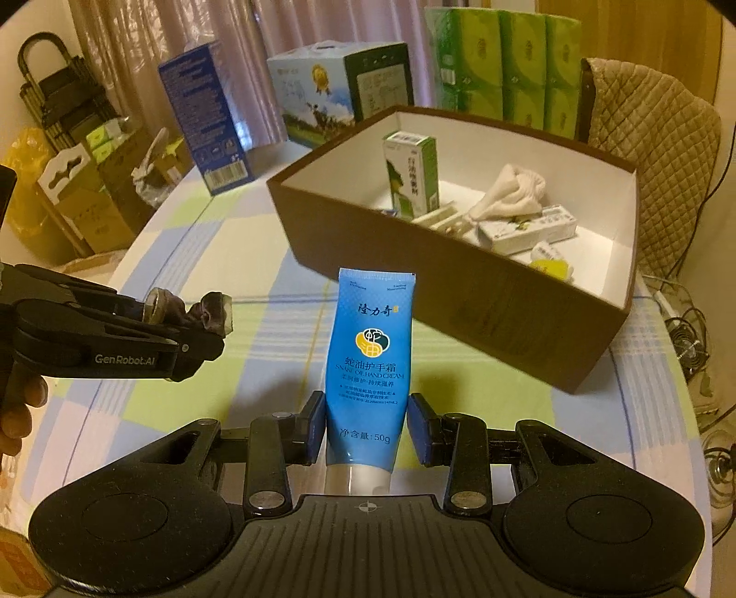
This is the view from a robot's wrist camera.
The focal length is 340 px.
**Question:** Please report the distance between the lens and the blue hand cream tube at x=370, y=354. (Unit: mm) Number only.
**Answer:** 156

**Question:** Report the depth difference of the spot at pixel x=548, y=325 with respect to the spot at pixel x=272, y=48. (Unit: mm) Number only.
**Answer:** -852

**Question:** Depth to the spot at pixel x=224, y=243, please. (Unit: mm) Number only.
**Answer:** 473

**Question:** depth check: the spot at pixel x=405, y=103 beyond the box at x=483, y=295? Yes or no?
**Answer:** Yes

